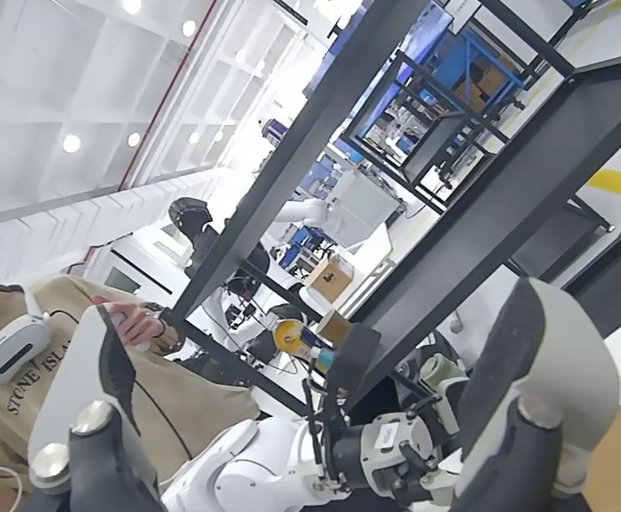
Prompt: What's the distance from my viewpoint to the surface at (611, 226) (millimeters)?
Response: 1294 millimeters.

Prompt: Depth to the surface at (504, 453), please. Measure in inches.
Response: 2.7 inches.

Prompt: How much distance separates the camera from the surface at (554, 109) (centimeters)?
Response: 71.9 centimeters.

